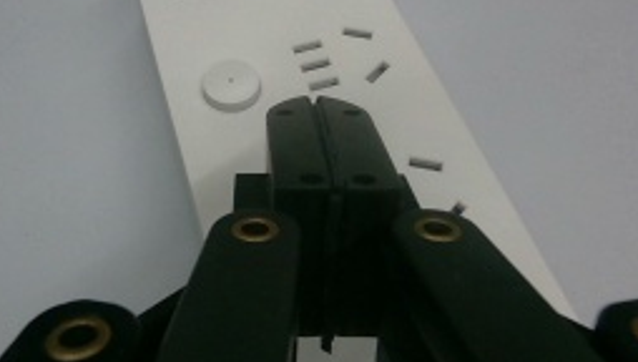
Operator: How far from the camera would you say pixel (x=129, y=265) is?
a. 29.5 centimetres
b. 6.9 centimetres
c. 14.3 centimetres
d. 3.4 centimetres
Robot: c
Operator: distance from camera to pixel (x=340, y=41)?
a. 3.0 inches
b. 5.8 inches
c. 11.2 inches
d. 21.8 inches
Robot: b
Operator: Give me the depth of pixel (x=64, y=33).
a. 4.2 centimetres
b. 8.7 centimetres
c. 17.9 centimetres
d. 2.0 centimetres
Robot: c
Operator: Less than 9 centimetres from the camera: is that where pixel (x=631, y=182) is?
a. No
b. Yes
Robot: a
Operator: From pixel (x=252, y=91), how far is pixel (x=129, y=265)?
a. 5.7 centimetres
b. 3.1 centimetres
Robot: a
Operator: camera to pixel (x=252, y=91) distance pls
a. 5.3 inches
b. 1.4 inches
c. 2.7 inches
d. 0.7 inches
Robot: a
